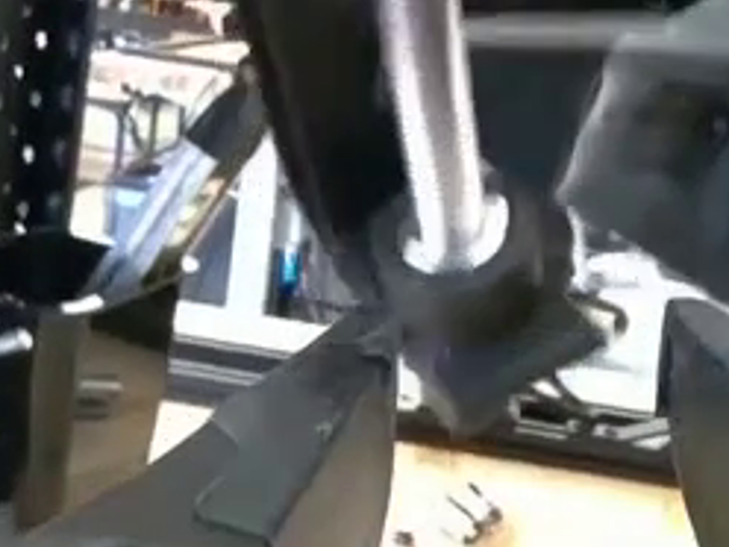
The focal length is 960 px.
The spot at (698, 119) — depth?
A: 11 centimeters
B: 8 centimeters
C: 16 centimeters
C
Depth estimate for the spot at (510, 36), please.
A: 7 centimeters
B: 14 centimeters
B
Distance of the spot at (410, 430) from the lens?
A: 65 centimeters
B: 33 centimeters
A
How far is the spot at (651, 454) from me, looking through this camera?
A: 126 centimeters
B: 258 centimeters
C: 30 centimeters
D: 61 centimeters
D
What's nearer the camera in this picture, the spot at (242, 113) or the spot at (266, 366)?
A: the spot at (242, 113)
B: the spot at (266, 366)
A
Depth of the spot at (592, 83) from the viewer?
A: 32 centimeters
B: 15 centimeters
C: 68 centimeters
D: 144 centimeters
B
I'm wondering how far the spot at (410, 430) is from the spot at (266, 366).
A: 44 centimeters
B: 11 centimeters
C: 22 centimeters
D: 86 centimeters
B
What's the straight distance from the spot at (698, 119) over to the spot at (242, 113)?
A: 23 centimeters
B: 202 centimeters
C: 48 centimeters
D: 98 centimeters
A
